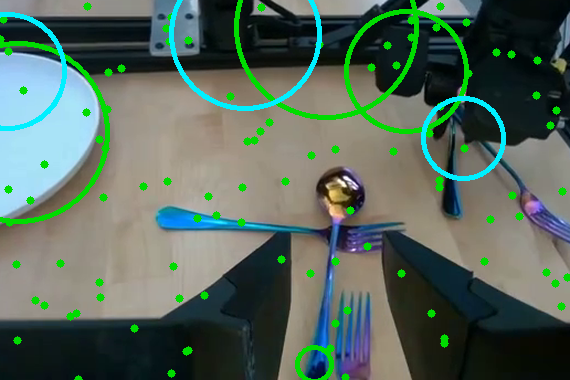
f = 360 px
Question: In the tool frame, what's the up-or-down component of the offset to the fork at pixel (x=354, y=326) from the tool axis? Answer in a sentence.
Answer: Go 5 inches down.

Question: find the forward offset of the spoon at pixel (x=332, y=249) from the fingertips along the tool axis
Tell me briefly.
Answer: Roughly 6 inches ahead of the tips.

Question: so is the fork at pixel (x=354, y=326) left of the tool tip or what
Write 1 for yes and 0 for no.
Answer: 0

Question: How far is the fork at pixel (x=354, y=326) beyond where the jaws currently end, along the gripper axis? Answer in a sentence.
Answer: I'd say 5 inches.

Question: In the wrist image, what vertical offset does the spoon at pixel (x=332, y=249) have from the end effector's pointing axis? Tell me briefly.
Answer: Should be 4 inches down.

